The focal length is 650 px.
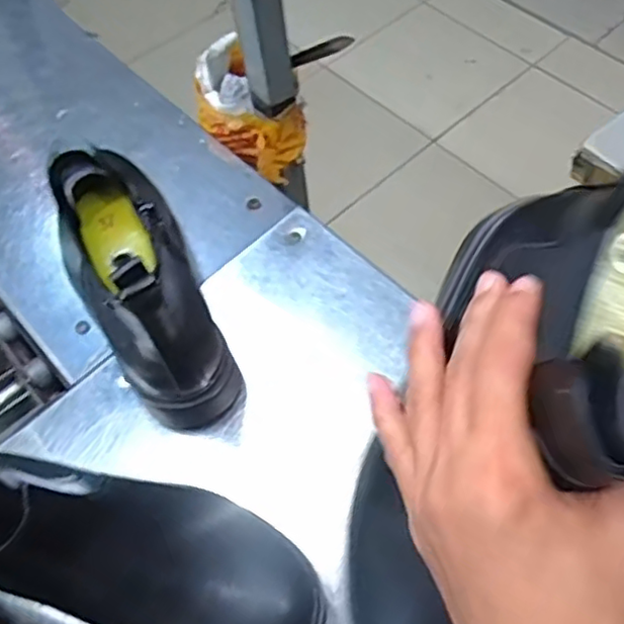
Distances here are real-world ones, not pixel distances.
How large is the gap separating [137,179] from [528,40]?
1497 millimetres

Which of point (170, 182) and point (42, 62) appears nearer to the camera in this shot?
point (170, 182)

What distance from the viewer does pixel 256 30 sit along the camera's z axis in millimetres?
505

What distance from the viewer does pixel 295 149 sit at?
617 mm

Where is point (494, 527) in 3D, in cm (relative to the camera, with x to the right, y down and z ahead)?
(6.0, 7.1, 21.2)

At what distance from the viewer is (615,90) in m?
1.638

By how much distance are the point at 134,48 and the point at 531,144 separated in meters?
1.253

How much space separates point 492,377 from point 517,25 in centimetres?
179.1

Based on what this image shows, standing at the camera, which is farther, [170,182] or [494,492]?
[170,182]

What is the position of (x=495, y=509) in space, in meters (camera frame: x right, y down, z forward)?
(0.060, 0.065, 0.210)

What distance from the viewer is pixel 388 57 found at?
1707 mm

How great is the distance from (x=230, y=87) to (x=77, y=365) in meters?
0.299

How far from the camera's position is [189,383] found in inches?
16.18

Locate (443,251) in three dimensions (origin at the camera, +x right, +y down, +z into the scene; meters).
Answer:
(0.319, -0.147, 1.558)

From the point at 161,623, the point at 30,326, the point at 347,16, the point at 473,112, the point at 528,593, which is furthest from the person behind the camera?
the point at 347,16

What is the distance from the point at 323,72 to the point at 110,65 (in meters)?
1.127

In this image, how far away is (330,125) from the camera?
1.704 m

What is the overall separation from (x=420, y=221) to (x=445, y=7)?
0.680m

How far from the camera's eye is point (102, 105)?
2.097ft

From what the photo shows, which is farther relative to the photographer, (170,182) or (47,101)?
(47,101)

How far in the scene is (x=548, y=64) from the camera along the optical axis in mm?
1677

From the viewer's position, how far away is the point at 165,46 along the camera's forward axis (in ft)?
6.710

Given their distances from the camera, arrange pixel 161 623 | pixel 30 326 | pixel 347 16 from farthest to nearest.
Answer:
pixel 347 16
pixel 30 326
pixel 161 623
